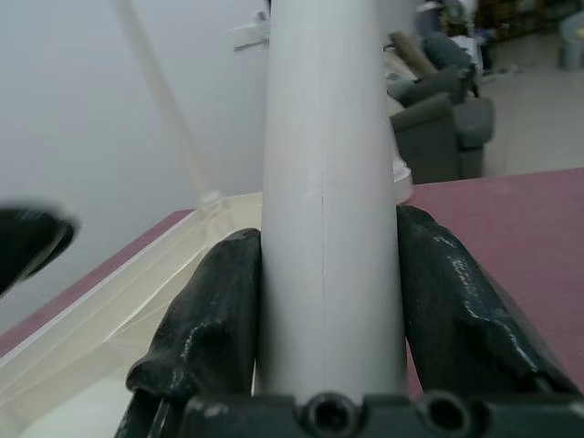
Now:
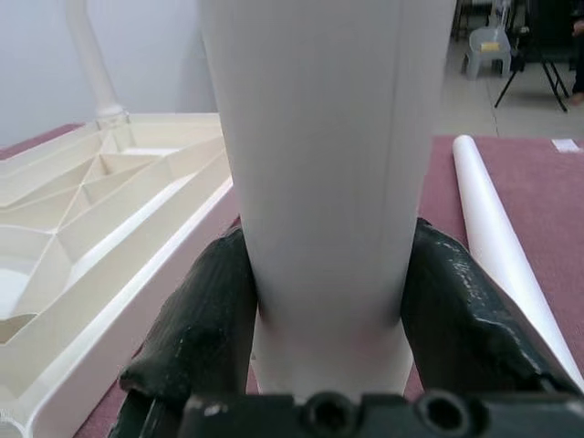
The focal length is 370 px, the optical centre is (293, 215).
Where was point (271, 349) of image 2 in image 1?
moved
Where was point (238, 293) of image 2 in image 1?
on the gripper
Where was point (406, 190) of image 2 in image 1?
moved
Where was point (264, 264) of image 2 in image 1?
moved
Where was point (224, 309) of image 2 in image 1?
on the gripper
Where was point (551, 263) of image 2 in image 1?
out of view
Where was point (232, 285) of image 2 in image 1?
on the gripper
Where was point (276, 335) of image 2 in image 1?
moved
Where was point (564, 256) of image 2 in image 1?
out of view
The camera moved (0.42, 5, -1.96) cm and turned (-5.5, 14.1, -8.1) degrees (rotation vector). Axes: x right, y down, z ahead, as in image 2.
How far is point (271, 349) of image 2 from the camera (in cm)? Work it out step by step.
Same point in image 1: it moved, so can't triangulate
Depth by eye ≈ 9.0 cm
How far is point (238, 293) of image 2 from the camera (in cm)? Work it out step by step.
Same point in image 1: it moves with the camera, so can't triangulate
Depth by eye ≈ 6.9 cm
